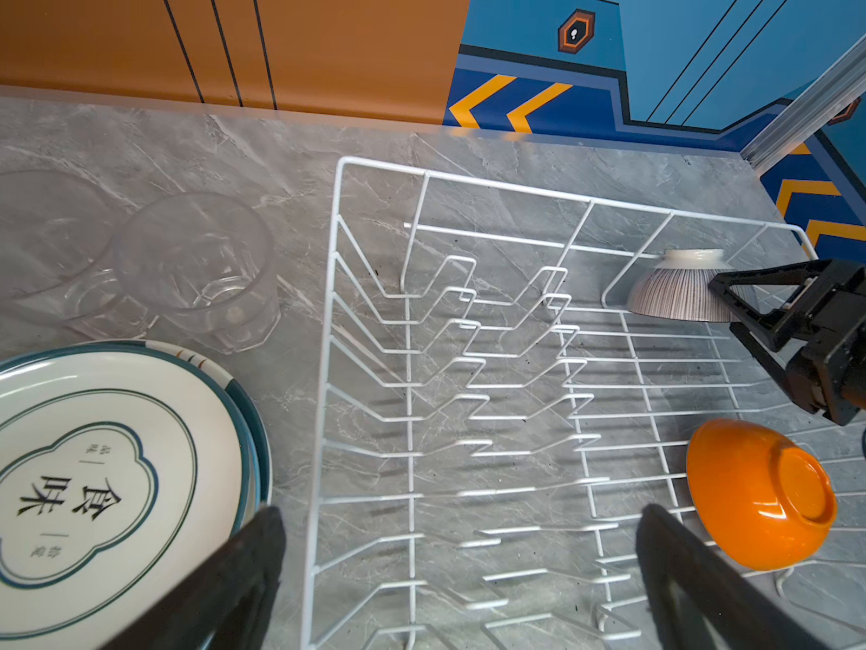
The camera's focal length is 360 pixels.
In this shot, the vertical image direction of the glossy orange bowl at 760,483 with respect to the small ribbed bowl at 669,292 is down.
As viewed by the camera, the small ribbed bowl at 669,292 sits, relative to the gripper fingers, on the right.
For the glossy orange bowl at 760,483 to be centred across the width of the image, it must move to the left.
